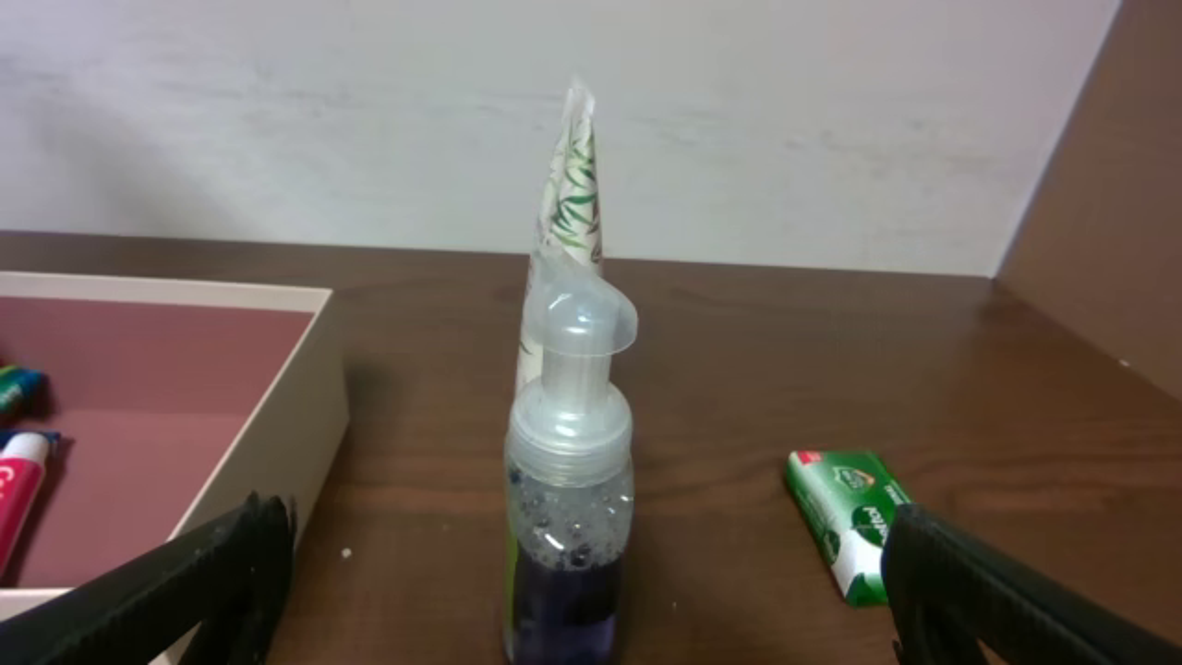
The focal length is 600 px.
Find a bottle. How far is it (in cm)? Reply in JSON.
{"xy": [567, 442], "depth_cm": 18.4}
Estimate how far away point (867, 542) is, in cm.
28.8
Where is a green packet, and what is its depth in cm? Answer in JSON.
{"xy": [846, 492], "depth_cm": 31.6}
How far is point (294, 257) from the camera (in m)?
0.56
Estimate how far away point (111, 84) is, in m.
0.50
